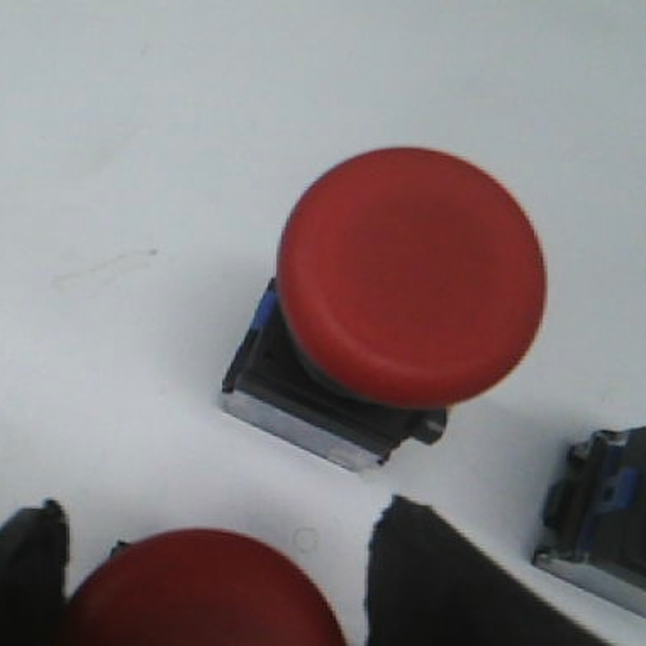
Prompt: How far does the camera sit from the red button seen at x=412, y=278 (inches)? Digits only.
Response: 4.6

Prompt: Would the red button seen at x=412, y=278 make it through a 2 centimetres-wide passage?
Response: No.

